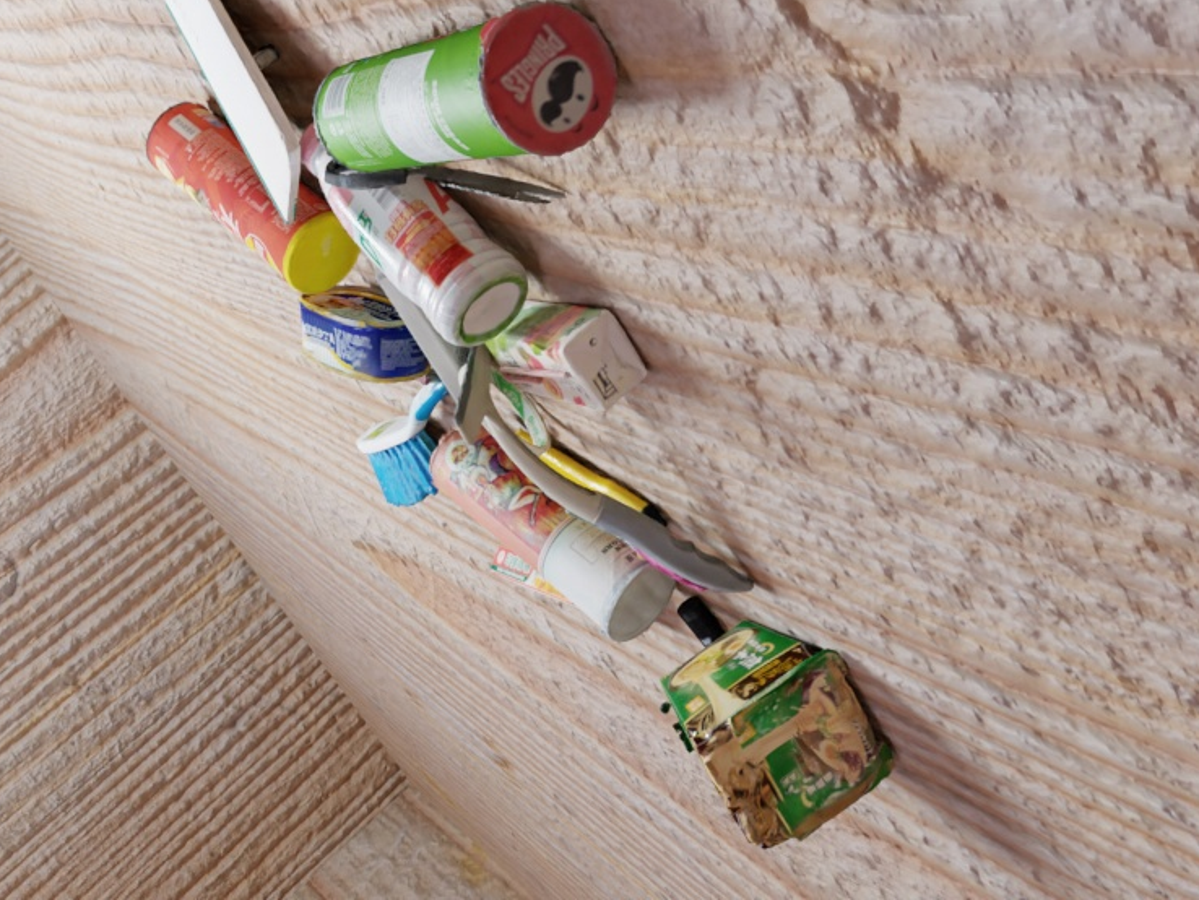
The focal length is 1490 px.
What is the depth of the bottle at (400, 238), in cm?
98.1
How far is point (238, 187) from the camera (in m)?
1.181
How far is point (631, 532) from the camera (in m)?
1.028
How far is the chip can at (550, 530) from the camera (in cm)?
116.7
